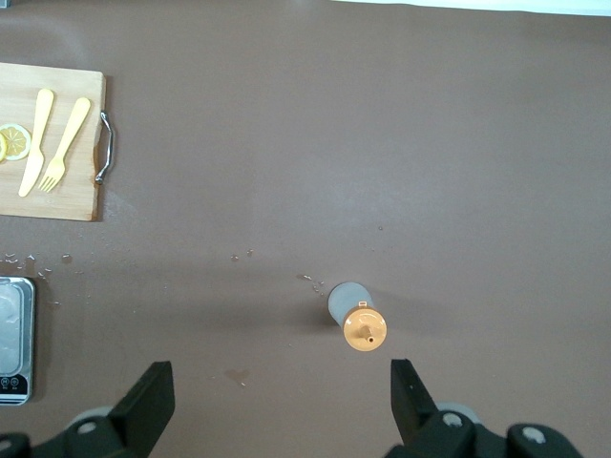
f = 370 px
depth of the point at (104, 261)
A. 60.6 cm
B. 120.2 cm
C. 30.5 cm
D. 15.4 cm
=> A.
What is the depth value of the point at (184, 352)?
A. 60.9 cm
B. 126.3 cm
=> A.
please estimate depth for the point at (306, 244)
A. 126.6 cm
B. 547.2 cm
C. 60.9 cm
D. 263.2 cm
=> C.
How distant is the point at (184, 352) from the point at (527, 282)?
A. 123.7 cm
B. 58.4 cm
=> B.
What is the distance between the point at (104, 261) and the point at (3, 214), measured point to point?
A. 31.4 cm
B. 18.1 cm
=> B.
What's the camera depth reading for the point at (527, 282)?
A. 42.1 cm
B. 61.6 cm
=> B.
